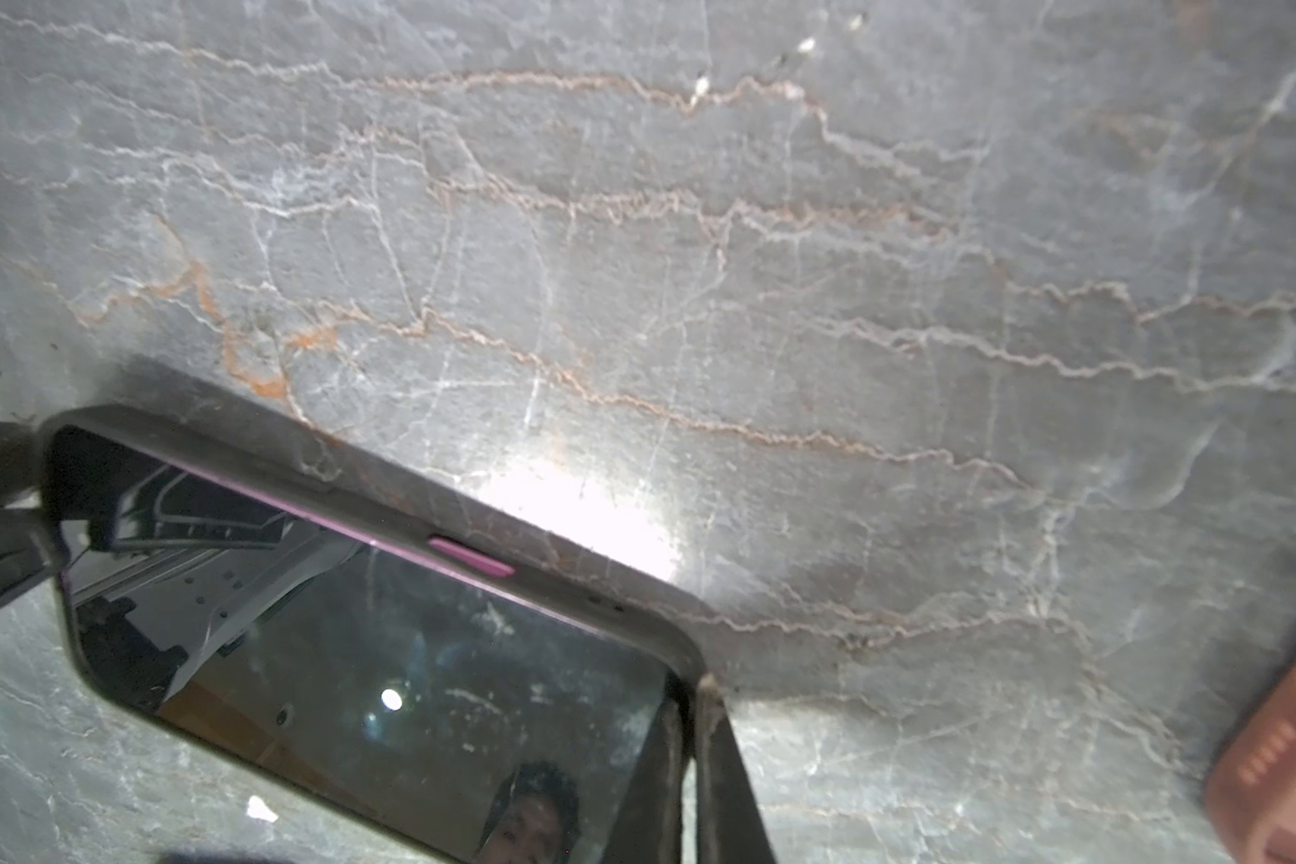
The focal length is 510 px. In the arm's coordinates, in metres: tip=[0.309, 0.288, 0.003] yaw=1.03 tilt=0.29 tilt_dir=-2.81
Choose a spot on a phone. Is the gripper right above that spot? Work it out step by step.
Phone: at (372, 691)
Going straight down, the gripper lands at: (689, 693)
Offset right in the image ~ -0.072 m
Offset up in the image ~ -0.009 m
Image right, in the arm's axes = (cos(yaw), sin(yaw)) = (cos(1.03), sin(1.03)) = (0.515, 0.857)
Image up, in the arm's axes = (-sin(yaw), cos(yaw)) = (-0.857, 0.515)
Move = offset right * image right + offset up * image up = -0.072 * (0.515, 0.857) + (-0.009) * (-0.857, 0.515) = (-0.029, -0.066) m
Goal = tip + move = (0.309, 0.288) + (-0.029, -0.066) = (0.280, 0.222) m
Length of the move = sqrt((-0.029)**2 + (-0.066)**2) = 0.072 m
Lined up (within 0.02 m)? 0.072 >= 0.02, so no
